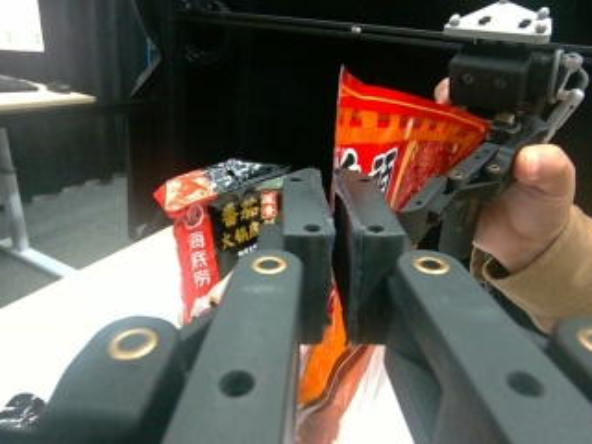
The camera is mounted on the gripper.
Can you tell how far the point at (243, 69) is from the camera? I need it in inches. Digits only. 53.2
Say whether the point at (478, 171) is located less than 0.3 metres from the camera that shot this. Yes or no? Yes
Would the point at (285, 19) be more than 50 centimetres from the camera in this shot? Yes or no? Yes
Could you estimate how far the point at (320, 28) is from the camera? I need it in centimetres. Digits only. 113.2
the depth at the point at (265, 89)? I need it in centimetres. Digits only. 133.5
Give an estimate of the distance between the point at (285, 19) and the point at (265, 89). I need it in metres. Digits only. 0.234
